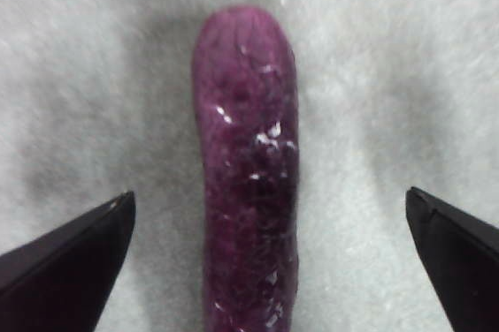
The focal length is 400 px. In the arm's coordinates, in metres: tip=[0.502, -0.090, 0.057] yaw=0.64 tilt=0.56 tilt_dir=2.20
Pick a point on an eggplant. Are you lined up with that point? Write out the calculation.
Eggplant: at (249, 175)
Spot straight below the gripper: (271, 202)
Error right in the image ≈ -0.007 m
Error up in the image ≈ 0.009 m
Image right, in the arm's axes = (cos(yaw), sin(yaw)) = (cos(0.64), sin(0.64)) = (0.802, 0.597)
Image up, in the arm's axes = (-sin(yaw), cos(yaw)) = (-0.597, 0.802)
Move = error right × image right + error up × image up = -0.007 × (0.802, 0.597) + 0.009 × (-0.597, 0.802) = (-0.011, 0.003) m
Target = tip + move = (0.502, -0.090) + (-0.011, 0.003) = (0.491, -0.087) m
Distance to move = √((-0.011)² + 0.003²) = 0.011 m
Lined up (within 0.02 m)? 0.011 < 0.02, so yes
